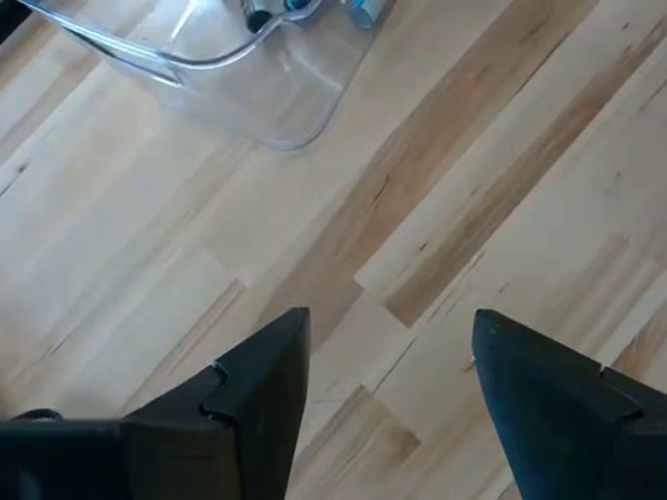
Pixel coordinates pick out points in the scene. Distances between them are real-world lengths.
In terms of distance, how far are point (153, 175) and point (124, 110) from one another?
64 mm

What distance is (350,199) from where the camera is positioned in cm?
27.9

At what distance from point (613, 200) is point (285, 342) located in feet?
0.760

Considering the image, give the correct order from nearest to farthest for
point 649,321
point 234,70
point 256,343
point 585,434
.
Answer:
point 585,434 < point 256,343 < point 649,321 < point 234,70

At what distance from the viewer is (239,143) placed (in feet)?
1.016

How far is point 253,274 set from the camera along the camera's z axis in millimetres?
283

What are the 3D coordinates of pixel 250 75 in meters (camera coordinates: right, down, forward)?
(-0.058, -0.123, 0.321)

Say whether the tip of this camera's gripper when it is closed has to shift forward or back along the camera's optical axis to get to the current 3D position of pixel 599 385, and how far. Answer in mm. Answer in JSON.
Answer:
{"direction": "back", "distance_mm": 43}

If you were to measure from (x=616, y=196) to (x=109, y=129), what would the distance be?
34.3 cm

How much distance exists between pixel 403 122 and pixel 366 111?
0.026m

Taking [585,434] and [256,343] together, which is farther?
[256,343]

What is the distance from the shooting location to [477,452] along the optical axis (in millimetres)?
228

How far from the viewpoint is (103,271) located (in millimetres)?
311

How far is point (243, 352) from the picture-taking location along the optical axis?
0.080m

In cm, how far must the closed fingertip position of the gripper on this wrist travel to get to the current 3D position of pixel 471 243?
16.1

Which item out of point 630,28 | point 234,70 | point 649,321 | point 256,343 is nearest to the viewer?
point 256,343

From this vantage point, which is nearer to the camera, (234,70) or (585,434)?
(585,434)

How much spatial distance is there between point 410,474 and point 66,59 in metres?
0.396

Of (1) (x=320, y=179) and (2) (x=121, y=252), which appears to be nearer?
(1) (x=320, y=179)

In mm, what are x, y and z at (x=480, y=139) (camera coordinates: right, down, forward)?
(89, -67, 268)

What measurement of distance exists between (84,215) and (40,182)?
51 mm

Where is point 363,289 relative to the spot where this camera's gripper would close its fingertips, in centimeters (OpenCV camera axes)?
(0.2, 0.3, 15.5)

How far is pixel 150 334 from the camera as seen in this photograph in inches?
11.43

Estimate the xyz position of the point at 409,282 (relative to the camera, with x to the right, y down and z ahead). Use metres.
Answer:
(0.044, 0.019, 0.258)

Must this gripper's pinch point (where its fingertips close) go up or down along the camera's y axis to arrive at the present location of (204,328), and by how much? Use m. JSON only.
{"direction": "down", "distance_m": 0.029}

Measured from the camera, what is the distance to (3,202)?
34.8 cm

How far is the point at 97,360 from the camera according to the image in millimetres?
294
